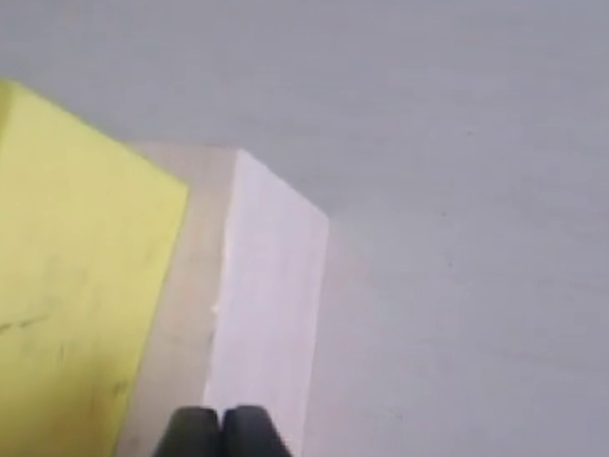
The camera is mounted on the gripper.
For this photo, is the spot at (182, 104) or the spot at (45, 247) closer to the camera?
A) the spot at (182, 104)
B) the spot at (45, 247)
B) the spot at (45, 247)
Can you tell how far the spot at (339, 391) is from the camera?
A) 0.363 m
B) 0.145 m
C) 0.230 m
C) 0.230 m
Could you check which is nearer to the camera, the spot at (70, 324) or the spot at (508, 341)?
A) the spot at (70, 324)
B) the spot at (508, 341)
A) the spot at (70, 324)
What's the z-distance of the spot at (422, 214) from the camera?
A) 0.148 m
B) 0.094 m
C) 0.232 m
C) 0.232 m
How far would I have to move to get from the spot at (182, 104) to the spot at (508, 341) in a straight line?
A) 0.057 m
B) 0.539 m
C) 0.120 m
D) 0.254 m
C) 0.120 m
From this vantage point, how far off is the spot at (584, 314)?
A) 0.101 m
B) 0.217 m
B) 0.217 m
